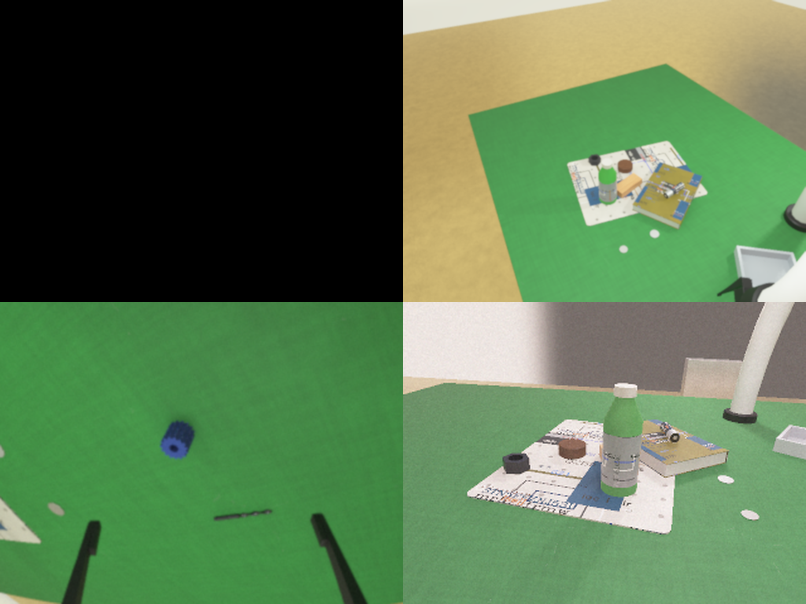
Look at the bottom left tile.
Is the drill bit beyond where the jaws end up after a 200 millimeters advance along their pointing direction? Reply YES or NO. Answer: NO
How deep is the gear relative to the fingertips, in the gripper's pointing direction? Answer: 99 millimeters
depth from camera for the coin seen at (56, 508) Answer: 378 millimeters
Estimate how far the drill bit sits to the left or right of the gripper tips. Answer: right: 43 millimeters
